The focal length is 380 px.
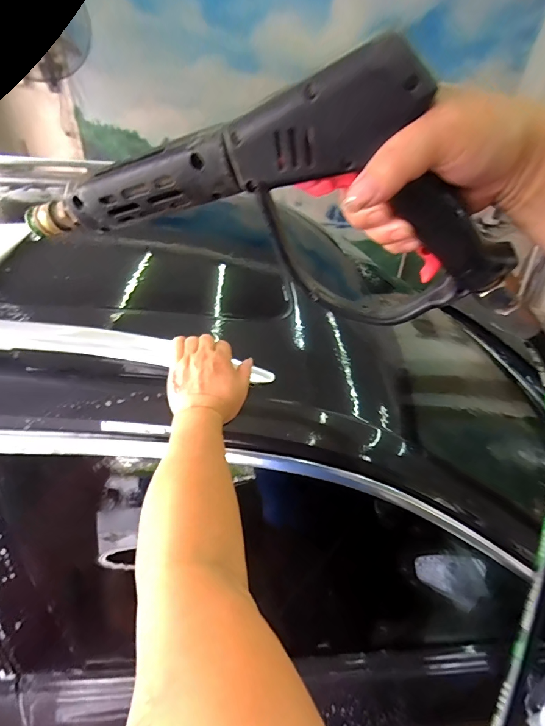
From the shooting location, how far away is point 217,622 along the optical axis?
0.201m

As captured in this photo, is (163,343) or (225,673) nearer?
(225,673)

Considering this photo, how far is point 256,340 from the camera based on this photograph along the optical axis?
37.52 inches

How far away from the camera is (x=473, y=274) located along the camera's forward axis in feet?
0.855

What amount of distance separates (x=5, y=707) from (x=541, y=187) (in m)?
0.949

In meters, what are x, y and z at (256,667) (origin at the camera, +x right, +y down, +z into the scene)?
(-0.008, 0.148, 0.184)

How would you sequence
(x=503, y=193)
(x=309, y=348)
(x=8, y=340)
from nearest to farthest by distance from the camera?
(x=503, y=193), (x=8, y=340), (x=309, y=348)

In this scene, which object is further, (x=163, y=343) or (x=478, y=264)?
(x=163, y=343)

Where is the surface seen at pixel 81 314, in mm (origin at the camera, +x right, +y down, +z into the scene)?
(-363, -92, 719)

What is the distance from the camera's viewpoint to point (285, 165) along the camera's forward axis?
0.225m

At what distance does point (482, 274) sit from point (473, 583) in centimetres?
102.5

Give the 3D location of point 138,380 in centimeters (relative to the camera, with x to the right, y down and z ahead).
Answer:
(-18.5, 2.4, 52.3)

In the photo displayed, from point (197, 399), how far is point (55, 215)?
253 mm

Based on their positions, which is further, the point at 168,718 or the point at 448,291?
the point at 448,291

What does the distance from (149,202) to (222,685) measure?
0.277 meters

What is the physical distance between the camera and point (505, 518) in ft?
2.163

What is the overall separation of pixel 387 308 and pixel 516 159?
127mm

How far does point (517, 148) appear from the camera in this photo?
20.9 cm

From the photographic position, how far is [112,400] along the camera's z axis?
498 mm

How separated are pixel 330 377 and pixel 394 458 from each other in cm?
32.1

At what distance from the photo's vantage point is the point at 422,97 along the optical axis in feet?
0.617

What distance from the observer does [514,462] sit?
5.323 ft

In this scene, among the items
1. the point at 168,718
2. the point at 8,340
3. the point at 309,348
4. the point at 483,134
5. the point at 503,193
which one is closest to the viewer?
the point at 168,718
